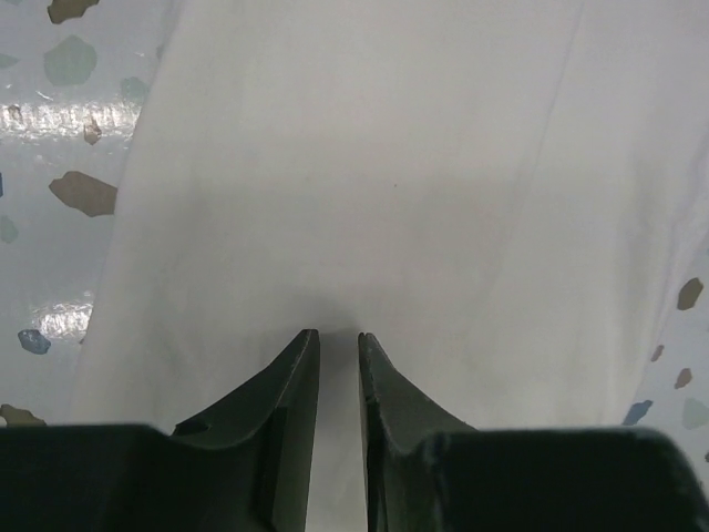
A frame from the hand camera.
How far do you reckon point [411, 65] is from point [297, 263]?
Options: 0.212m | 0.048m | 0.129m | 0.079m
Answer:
0.079m
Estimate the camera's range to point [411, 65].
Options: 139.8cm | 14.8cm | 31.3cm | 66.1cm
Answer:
14.8cm
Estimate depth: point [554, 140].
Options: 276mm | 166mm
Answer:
166mm
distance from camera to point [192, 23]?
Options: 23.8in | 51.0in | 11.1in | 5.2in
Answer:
5.2in
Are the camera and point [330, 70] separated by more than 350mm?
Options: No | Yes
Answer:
No
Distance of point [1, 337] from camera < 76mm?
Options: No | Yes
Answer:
No
